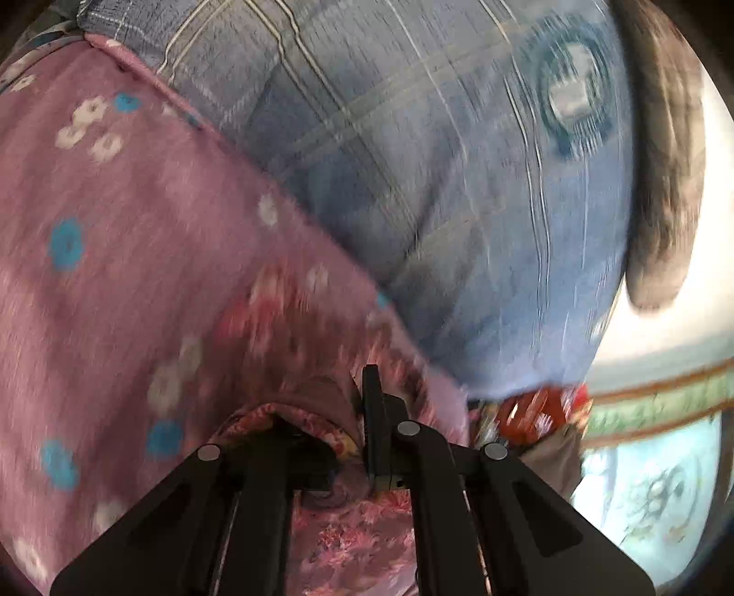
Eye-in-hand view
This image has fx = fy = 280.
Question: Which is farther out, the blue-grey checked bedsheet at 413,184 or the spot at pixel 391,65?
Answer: The blue-grey checked bedsheet at 413,184.

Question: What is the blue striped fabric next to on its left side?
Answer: It is next to the purple cloth with white flowers and blue dots.

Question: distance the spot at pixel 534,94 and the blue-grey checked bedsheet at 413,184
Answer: ~11.2 cm.

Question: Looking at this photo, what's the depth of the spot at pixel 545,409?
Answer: ~52.6 cm.

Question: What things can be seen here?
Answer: Purple flowered cloth, blue striped fabric, dark red floral cloth, brown fabric, shiny red item, black gripper

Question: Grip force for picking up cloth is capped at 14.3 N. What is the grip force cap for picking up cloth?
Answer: 14.3 N

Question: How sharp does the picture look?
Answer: It is rather soft, with blurring on much of the fabric.

